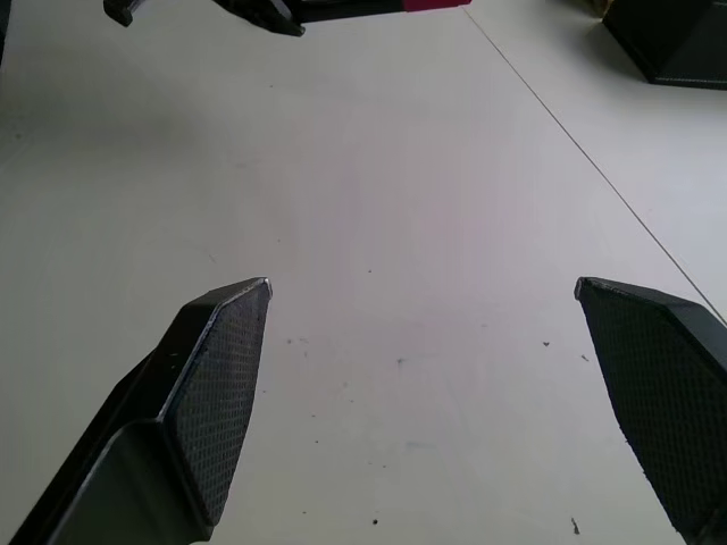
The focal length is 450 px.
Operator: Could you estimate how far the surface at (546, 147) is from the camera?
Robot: ~0.344 meters
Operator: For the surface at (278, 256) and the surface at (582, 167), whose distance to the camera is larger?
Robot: the surface at (582, 167)
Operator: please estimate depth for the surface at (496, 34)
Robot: ~0.458 meters
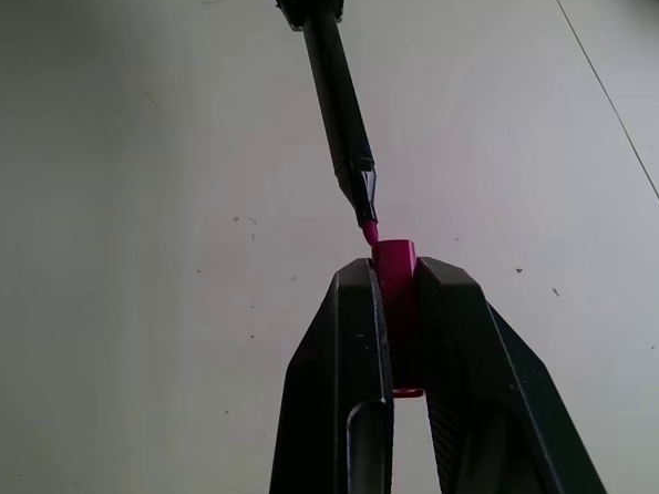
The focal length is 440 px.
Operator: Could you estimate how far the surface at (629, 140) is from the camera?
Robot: ~0.263 meters
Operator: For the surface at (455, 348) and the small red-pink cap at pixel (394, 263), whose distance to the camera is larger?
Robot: the small red-pink cap at pixel (394, 263)
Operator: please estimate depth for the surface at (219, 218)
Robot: ~0.183 meters
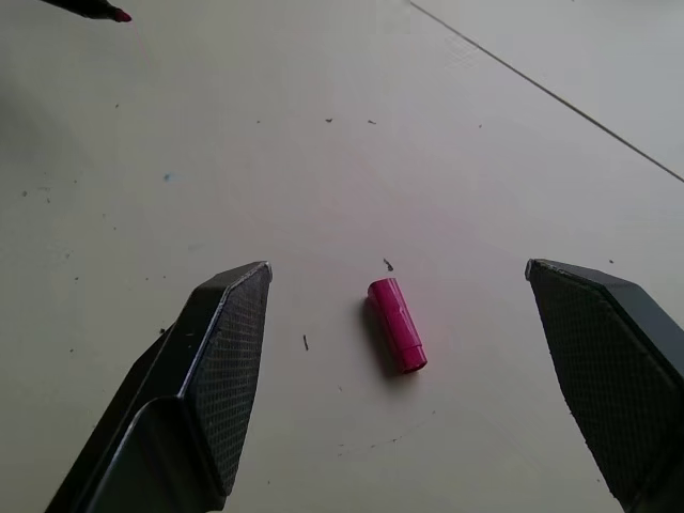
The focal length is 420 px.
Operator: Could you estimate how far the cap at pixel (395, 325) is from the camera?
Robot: ~0.145 meters
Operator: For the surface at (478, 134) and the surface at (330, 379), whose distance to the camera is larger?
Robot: the surface at (478, 134)
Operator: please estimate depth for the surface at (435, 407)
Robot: ~0.136 meters
